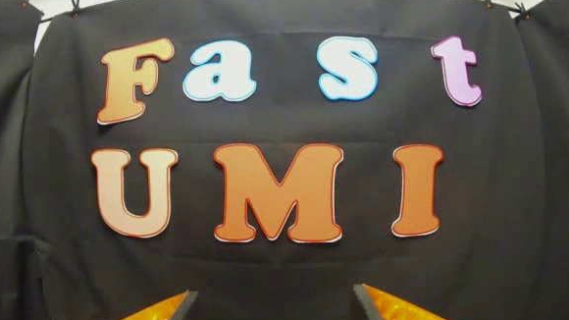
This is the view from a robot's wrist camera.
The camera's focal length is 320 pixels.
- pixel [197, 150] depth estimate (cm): 95.2
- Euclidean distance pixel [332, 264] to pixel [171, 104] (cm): 76.4
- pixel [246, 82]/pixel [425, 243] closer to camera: pixel [425, 243]
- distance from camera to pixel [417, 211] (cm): 88.3
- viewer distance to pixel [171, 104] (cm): 100.4
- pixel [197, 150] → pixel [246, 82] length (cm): 29.4
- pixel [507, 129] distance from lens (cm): 92.6
